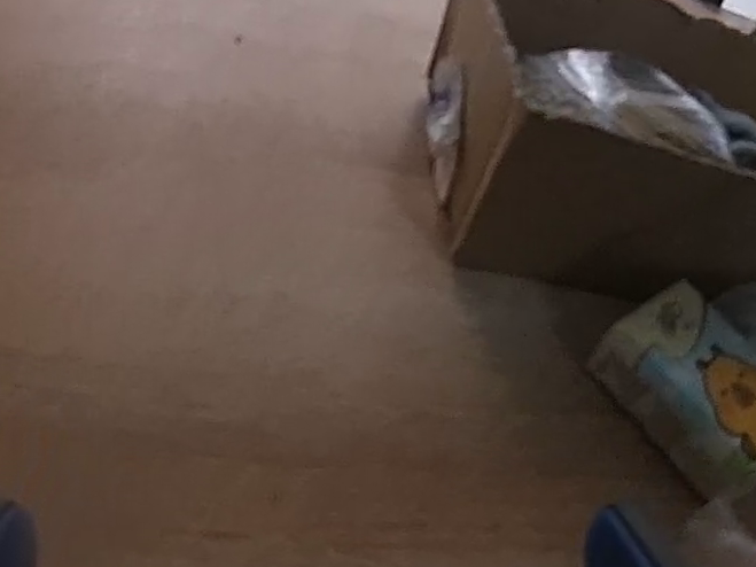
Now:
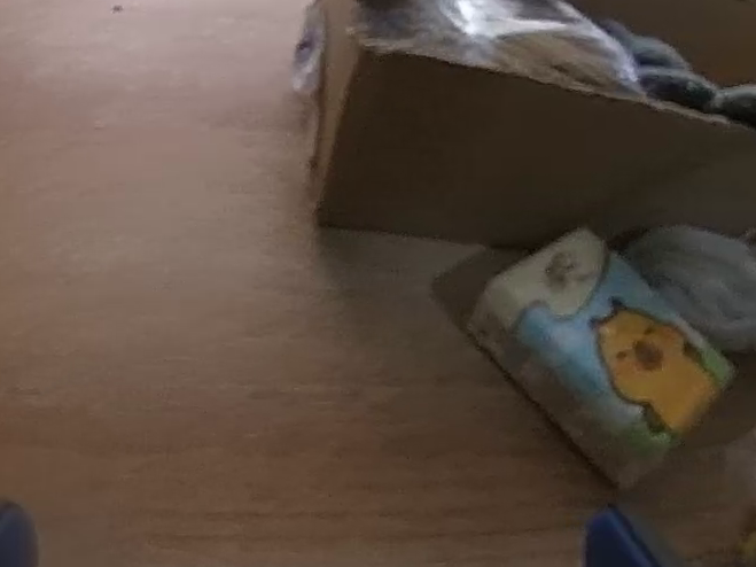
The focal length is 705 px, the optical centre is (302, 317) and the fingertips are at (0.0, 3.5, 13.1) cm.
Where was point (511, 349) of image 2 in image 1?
[629, 384]
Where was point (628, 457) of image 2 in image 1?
[727, 481]
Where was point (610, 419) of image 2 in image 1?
[715, 448]
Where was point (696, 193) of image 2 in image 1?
out of view
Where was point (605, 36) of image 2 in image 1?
[699, 107]
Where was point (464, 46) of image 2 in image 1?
[589, 111]
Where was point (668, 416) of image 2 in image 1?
out of view
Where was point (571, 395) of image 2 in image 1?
[682, 426]
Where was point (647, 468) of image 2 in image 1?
[743, 491]
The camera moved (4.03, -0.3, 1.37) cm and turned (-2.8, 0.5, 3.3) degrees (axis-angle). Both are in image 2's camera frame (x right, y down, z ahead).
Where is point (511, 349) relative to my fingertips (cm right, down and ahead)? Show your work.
Same point in image 1: (629, 384)
Lens distortion: too large to triangulate
Depth by eye ≈ 18.0 cm
Right of the camera ≈ 5.5 cm
Down from the camera ≈ 0.8 cm
Offset = (right, down, depth) - fingertips = (5.5, 0.8, 18.0) - (0.0, 3.5, 13.1) = (5.5, -2.7, 4.9) cm
Is that point where the fingertips would close? no
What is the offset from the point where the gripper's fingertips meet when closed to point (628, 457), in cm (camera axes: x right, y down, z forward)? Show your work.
Same point in image 1: (727, 481)
Lens distortion: too large to triangulate
Depth by eye ≈ 15.9 cm
Right of the camera ≈ 8.1 cm
Down from the camera ≈ 3.5 cm
Offset = (right, down, depth) - fingertips = (8.1, 3.5, 15.9) - (0.0, 3.5, 13.1) = (8.1, 0.0, 2.8) cm
Is that point where the fingertips would close? no
